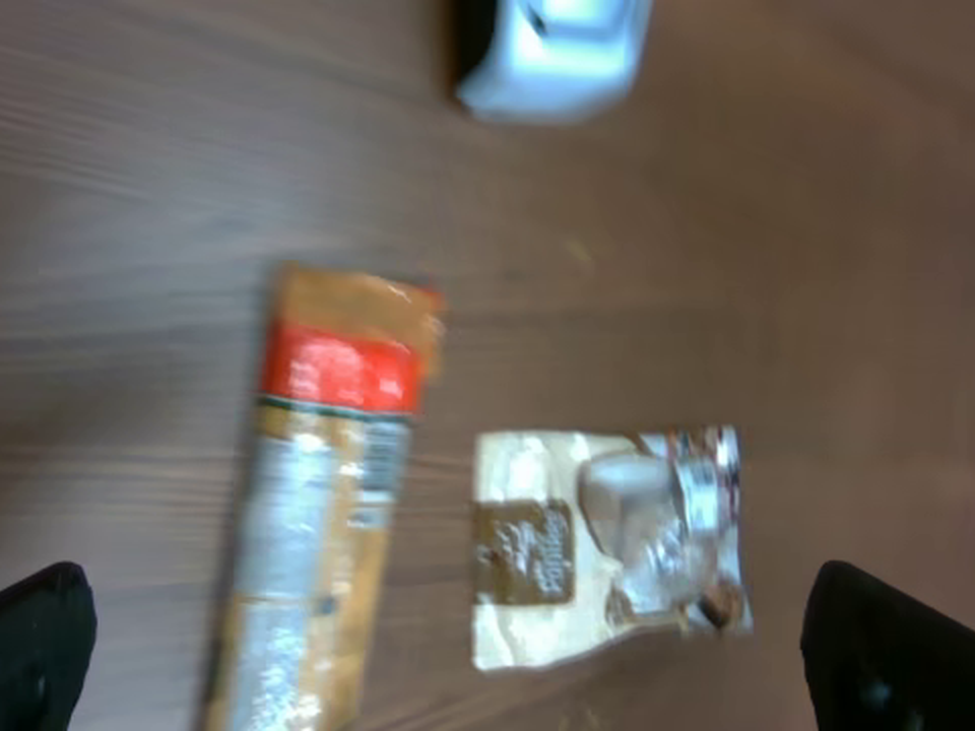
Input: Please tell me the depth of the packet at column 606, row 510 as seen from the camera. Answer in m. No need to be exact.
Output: about 0.47 m
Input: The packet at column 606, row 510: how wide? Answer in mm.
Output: about 149 mm
